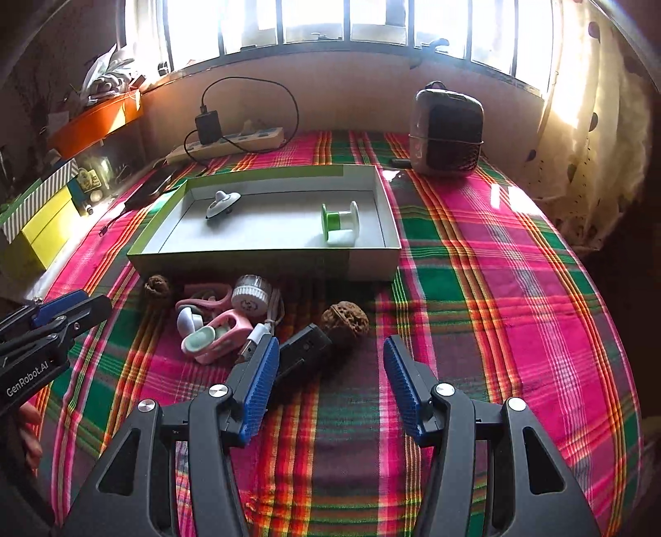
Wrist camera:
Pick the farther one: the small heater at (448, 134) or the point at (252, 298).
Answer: The small heater at (448, 134)
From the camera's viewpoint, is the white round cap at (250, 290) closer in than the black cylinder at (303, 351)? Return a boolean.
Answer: False
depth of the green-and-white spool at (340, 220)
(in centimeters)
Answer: About 21.4 centimeters
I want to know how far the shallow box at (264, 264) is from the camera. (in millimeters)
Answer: About 185 millimeters
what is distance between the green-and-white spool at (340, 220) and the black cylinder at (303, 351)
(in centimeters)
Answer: About 11.9 centimeters
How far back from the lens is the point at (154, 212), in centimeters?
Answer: About 29.7 centimeters
